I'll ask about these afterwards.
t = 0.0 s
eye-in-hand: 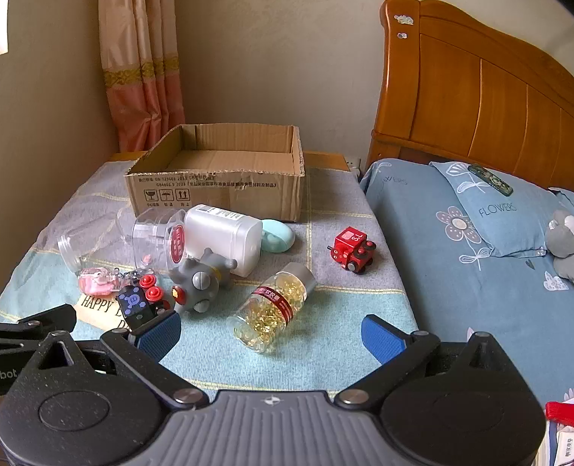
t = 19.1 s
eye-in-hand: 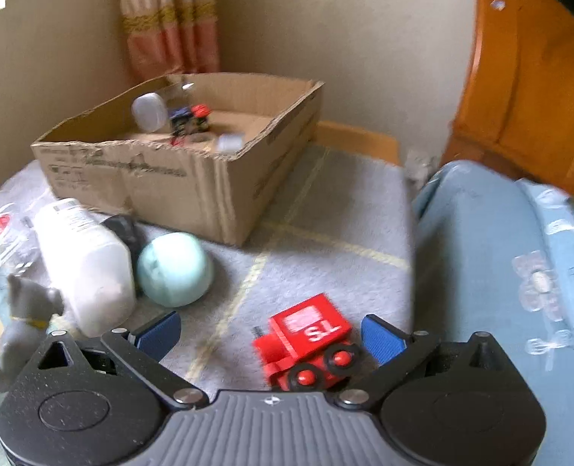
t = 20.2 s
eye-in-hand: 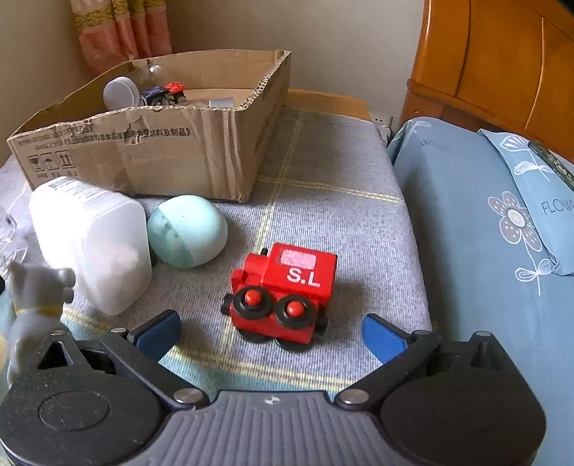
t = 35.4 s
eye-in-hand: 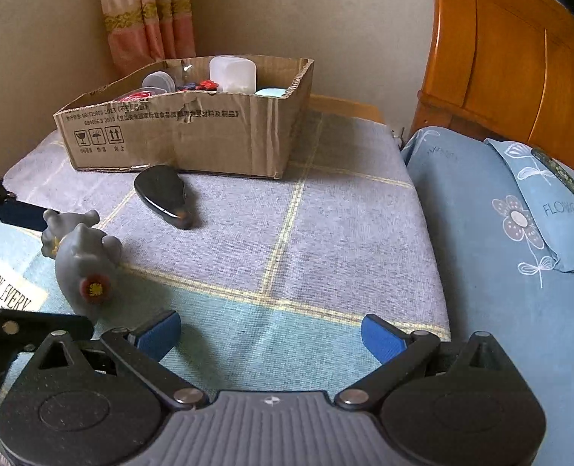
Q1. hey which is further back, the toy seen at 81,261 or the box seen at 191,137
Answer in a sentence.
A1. The box is further away.

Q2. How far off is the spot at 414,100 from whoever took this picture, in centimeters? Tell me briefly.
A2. About 81.2cm.

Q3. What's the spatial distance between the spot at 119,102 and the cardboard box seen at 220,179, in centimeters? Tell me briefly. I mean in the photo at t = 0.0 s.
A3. About 64.6cm.

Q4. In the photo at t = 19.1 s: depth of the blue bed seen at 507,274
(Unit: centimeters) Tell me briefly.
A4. Close to 34.5cm.

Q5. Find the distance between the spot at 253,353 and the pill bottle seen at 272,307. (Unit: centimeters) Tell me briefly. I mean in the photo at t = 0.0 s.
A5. Roughly 5.2cm.

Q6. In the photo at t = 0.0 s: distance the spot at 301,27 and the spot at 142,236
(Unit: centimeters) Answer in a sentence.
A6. It's about 96.2cm.

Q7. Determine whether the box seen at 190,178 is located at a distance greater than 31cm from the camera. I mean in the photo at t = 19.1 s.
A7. no

